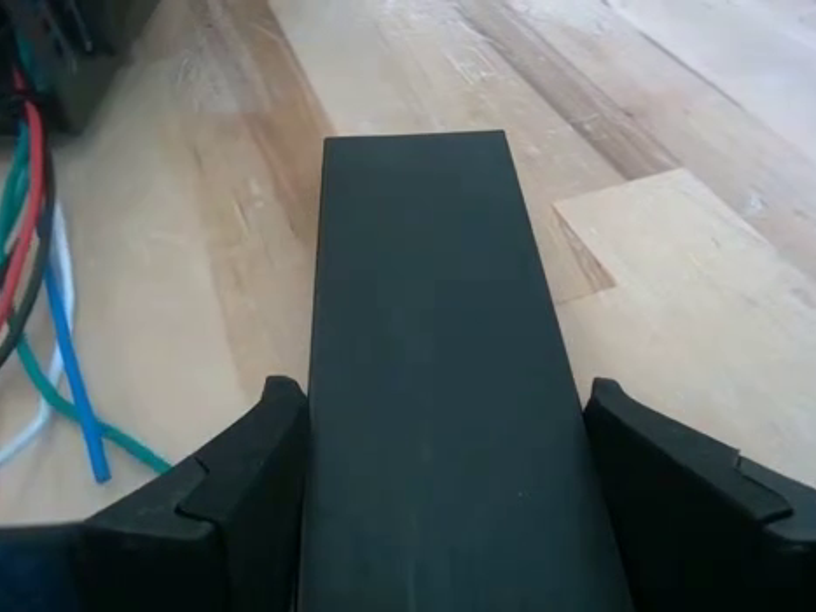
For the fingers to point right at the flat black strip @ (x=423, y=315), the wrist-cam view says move up.
